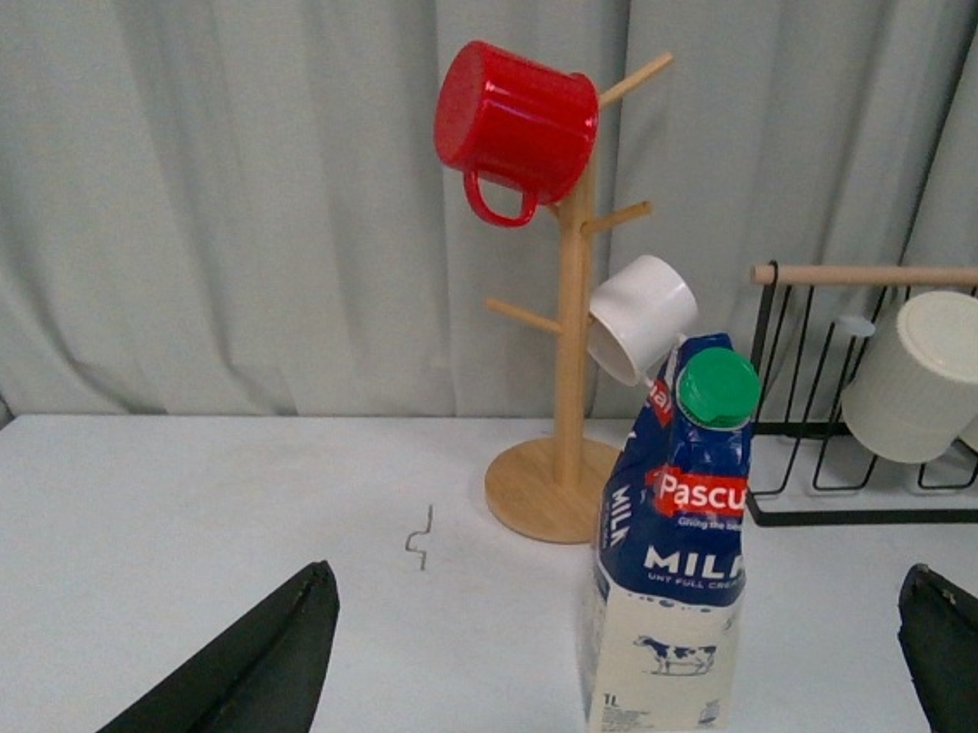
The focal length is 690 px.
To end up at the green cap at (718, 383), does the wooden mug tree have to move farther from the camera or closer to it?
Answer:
closer
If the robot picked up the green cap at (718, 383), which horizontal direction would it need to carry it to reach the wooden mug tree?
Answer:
left
